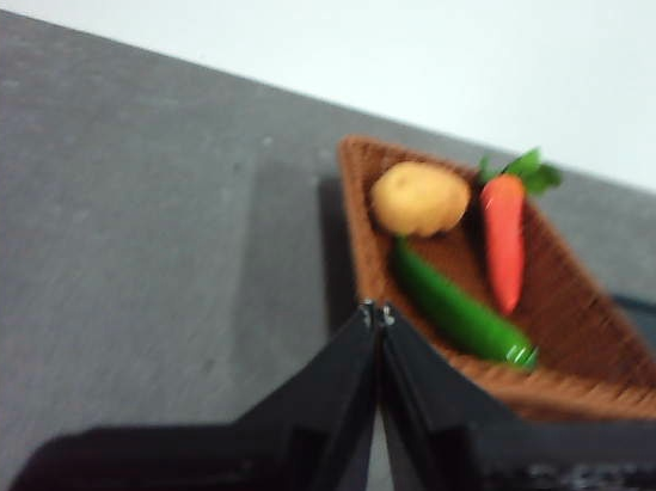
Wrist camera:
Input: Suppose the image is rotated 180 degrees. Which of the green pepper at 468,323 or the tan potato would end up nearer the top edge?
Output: The green pepper.
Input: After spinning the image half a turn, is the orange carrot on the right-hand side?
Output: No.
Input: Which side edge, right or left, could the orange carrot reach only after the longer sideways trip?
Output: Left.
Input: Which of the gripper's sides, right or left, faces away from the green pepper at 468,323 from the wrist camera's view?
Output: Left.
